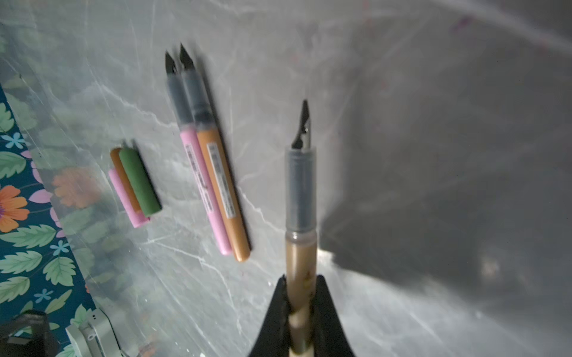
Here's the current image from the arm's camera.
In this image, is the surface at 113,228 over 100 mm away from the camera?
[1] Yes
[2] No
[1] Yes
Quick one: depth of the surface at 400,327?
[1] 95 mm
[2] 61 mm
[1] 95 mm
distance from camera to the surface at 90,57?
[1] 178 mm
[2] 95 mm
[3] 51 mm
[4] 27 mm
[1] 178 mm
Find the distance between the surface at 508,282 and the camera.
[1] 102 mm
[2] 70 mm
[2] 70 mm
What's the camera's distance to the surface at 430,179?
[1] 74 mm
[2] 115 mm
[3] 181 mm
[1] 74 mm
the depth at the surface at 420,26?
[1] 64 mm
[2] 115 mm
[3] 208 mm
[1] 64 mm
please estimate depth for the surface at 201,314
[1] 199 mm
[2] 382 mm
[1] 199 mm
